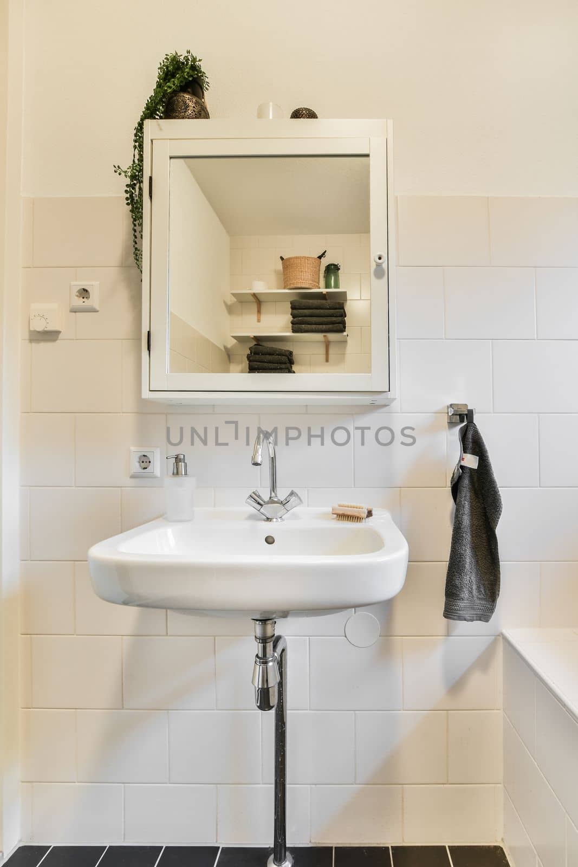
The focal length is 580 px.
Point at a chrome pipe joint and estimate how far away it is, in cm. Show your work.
Pixel: (265, 666)
Opposite edges: (264, 620), (266, 710)
Span in the image = √((266 - 264)² + (710 - 620)²) = 90 px
True span ≈ 20.1 cm
Depth = focal length · true span / span in the image = 580 · 20.1 / 90 = 129.5 cm
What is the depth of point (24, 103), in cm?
158.5
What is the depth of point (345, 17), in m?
1.576
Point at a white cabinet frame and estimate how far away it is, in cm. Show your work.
Pixel: (157, 260)
Opposite edges: (261, 122), (272, 403)
Span in the image = √((272 - 261)² + (403 - 122)²) = 281 px
True span ≈ 68.1 cm
Depth = focal length · true span / span in the image = 580 · 68.1 / 281 = 140.6 cm
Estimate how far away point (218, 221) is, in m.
1.414
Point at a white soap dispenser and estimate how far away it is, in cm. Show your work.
Pixel: (179, 491)
Opposite edges: (179, 453), (179, 520)
Span in the image = 520 - 453 = 67 px
True span ≈ 16.7 cm
Depth = focal length · true span / span in the image = 580 · 16.7 / 67 = 144.6 cm
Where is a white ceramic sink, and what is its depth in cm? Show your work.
Pixel: (252, 564)
Opposite edges: (91, 567), (406, 559)
Span in the image = √((406 - 91)² + (567 - 559)²) = 315 px
True span ≈ 58.8 cm
Depth = focal length · true span / span in the image = 580 · 58.8 / 315 = 108.3 cm
